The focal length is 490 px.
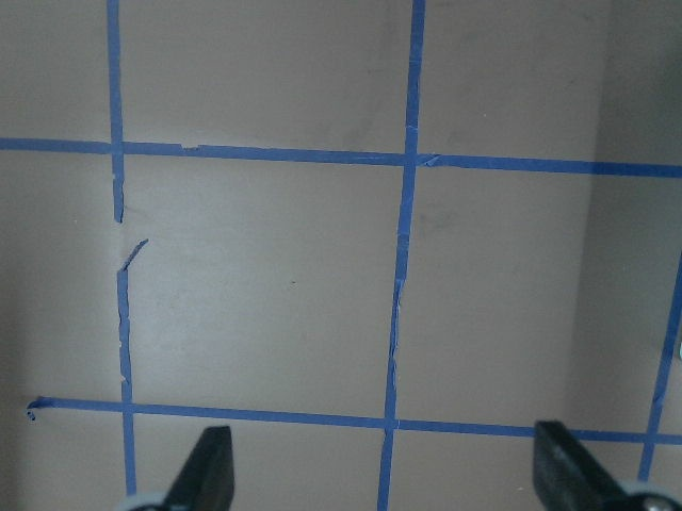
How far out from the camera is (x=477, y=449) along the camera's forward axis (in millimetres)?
461

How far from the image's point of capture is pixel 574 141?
0.402 meters

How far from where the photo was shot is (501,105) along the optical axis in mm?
399

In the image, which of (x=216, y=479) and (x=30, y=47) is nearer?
(x=216, y=479)

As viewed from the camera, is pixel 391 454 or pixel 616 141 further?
pixel 391 454

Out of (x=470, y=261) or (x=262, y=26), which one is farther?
(x=470, y=261)

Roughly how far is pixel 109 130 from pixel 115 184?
0.045 meters

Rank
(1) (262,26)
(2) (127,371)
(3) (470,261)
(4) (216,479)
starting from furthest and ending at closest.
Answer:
(2) (127,371) > (3) (470,261) > (1) (262,26) > (4) (216,479)

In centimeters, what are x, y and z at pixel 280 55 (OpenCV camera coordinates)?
(-5.4, -15.9, 39.7)

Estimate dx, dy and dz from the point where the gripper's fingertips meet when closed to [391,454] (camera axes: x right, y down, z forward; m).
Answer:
(0.031, 0.131, 0.306)

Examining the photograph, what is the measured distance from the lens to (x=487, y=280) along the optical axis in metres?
0.428

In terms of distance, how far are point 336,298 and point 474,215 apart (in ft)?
0.457

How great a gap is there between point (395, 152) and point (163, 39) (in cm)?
20.9

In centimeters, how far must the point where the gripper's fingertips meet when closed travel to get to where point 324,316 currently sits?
28.2

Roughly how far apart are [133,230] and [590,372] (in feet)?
1.393

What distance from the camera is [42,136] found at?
417 mm

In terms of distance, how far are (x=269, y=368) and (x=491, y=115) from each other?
0.294 m

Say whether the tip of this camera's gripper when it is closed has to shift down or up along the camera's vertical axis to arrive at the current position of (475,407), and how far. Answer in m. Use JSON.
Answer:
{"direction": "down", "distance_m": 0.082}

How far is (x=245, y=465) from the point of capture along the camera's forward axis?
473mm

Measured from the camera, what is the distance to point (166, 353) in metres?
0.453

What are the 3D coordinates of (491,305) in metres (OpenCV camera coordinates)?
(0.127, 0.046, 0.432)

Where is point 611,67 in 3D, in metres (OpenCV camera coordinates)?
(0.209, -0.147, 0.390)

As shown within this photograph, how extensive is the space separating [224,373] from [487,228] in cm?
27.0

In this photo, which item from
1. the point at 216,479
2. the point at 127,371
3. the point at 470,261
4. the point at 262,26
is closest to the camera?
the point at 216,479

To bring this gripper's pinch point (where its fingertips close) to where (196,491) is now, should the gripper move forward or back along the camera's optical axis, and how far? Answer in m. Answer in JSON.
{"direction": "back", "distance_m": 0.049}

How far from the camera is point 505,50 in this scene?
39.0 cm

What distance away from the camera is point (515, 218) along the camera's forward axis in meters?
0.416
